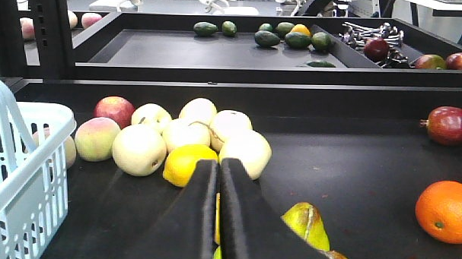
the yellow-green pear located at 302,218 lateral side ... right
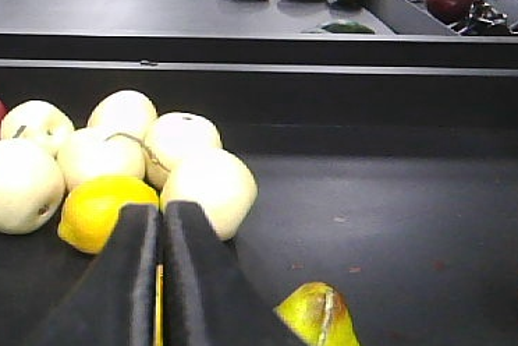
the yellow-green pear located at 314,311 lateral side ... right
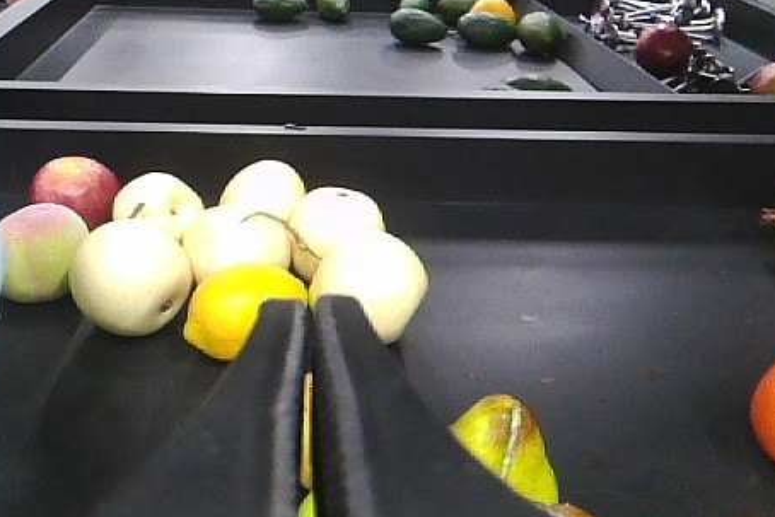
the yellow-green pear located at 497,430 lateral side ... right
